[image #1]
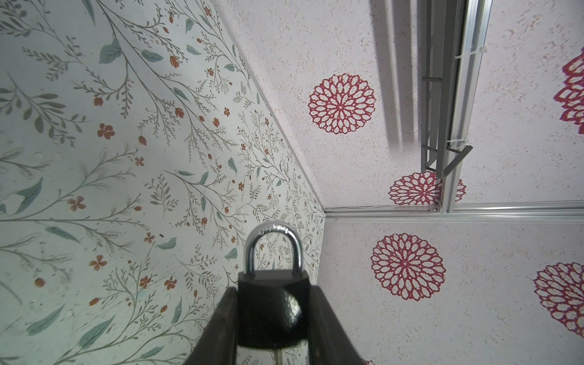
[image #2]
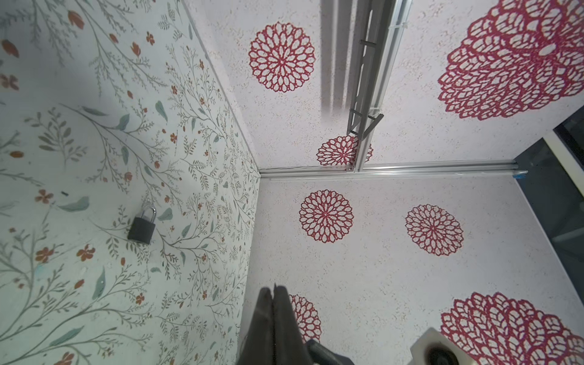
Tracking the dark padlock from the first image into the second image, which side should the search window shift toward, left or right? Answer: left
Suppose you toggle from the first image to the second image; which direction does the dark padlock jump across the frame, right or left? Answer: left
